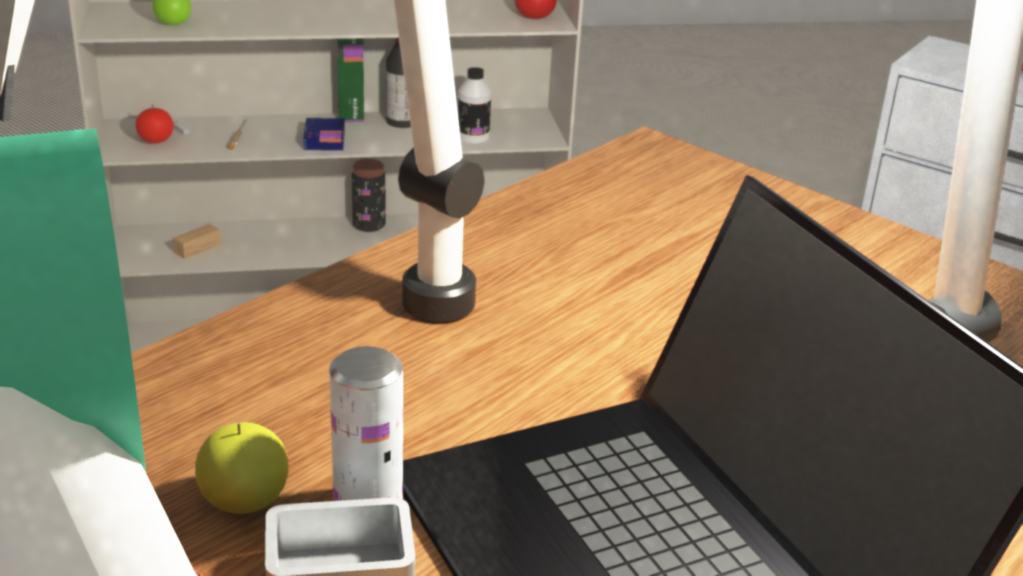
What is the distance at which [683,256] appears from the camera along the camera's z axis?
1364mm

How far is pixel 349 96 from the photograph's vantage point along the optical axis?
7.850 ft

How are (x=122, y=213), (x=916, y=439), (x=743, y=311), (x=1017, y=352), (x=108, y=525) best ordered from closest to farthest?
(x=108, y=525)
(x=916, y=439)
(x=743, y=311)
(x=1017, y=352)
(x=122, y=213)

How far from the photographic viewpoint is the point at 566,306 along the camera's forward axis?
1266 mm

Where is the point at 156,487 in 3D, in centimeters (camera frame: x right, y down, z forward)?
(-27.8, 15.6, 100.3)

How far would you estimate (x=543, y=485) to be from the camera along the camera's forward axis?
100.7cm

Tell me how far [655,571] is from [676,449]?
0.491 feet

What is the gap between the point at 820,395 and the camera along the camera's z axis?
3.113ft

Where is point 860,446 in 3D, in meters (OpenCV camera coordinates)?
(0.248, 0.113, 0.912)

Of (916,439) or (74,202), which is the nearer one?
(74,202)

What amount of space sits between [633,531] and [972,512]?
0.251 m

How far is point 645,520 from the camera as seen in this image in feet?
3.211

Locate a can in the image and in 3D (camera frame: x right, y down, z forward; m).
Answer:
(366, 424), at (-0.104, 0.098, 0.923)

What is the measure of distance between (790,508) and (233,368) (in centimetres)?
50.4

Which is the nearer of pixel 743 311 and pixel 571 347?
pixel 743 311

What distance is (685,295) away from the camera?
129.5cm

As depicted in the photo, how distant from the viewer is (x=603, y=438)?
1.065m

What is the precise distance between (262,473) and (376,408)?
107mm
